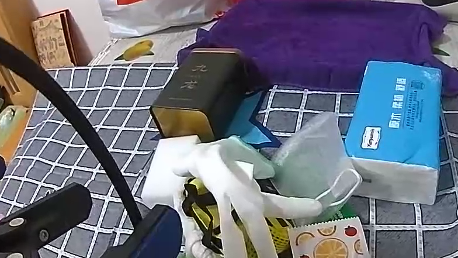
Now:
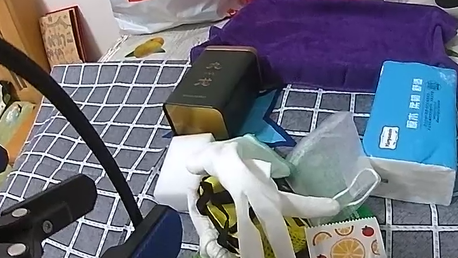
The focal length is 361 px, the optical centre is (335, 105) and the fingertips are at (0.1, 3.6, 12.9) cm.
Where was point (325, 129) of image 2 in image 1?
[309, 129]
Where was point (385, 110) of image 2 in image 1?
[367, 110]
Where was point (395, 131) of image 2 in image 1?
[378, 131]
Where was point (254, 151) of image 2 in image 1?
[239, 152]
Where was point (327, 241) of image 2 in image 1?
[310, 241]
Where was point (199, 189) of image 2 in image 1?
[184, 191]
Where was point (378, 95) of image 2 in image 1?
[361, 95]
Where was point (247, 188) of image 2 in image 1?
[229, 190]
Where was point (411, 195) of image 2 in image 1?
[395, 194]
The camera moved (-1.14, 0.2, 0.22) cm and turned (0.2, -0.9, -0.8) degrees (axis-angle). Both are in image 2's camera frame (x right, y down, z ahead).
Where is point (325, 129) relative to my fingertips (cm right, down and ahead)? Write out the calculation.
In image 1: (309, 129)
Lens distortion: small
With the camera's turn undone = (309, 129) rotated by (-0.2, 0.9, 0.8) degrees = (314, 130)
Parallax in x = 314 - 325 = -11 px
Pixels from centre = 314 - 335 = -21 px
Depth = (focal length * move right - pixels from centre * move ahead) / parallax = (361 * (-1.14) - (-21) * 0.22) / (-11) = (-411.54 - (-4.62)) / (-11) = -406.92 / (-11) = 37.0 cm
Right of the camera = (x - centre x) * depth / focal length = (325 - 335) * 37.0 / 361 = -1.0 cm
Down from the camera = (y - centre y) * depth / focal length = (129 - 105) * 37.0 / 361 = 2.5 cm
From the fingertips = (right, down, depth) - fingertips = (-1.0, 2.5, 37.0) - (0.1, 3.6, 12.9) = (-1.1, -1.1, 24.1) cm
If I closed now, would that point be between the fingertips? no
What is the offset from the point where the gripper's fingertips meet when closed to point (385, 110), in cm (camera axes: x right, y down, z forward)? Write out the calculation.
In image 1: (367, 110)
Lens distortion: too large to triangulate
Depth: about 35.1 cm
Right of the camera = (x - centre x) * depth / focal length = (385 - 335) * 35.1 / 361 = 4.9 cm
Down from the camera = (y - centre y) * depth / focal length = (110 - 105) * 35.1 / 361 = 0.5 cm
From the fingertips = (right, down, depth) - fingertips = (4.9, 0.5, 35.1) - (0.1, 3.6, 12.9) = (4.8, -3.1, 22.2) cm
If I closed now, would that point be between the fingertips? no
